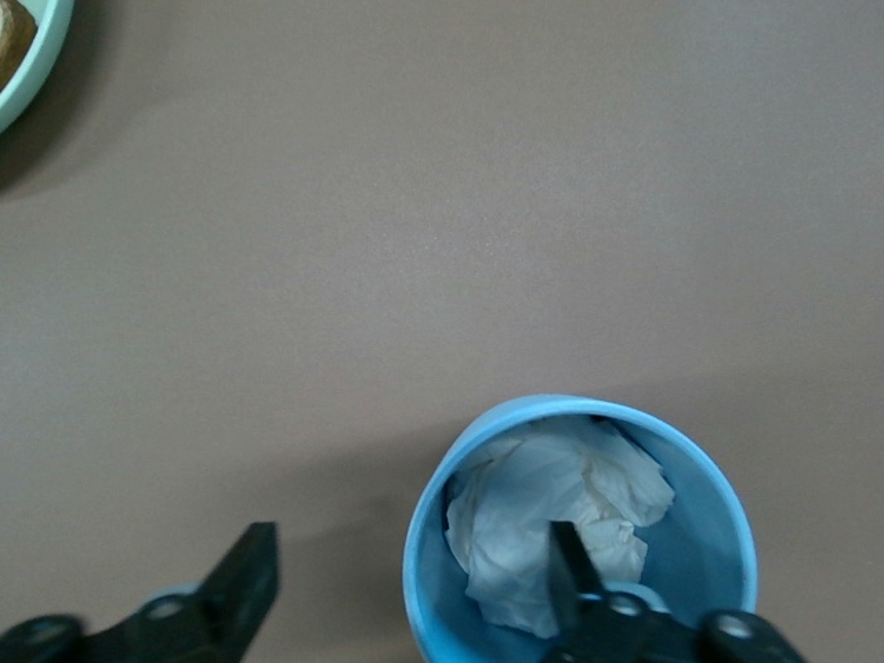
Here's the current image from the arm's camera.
> Is the blue cup at (700, 567) right of the gripper or left of it?
right
> Checking alignment with the green bowl at (35, 58): does the arm go left or right?
left
> What is the vertical displacement of the green bowl at (35, 58) from the gripper axis in the gripper frame? Report lengths in cm.
up: 16.6 cm
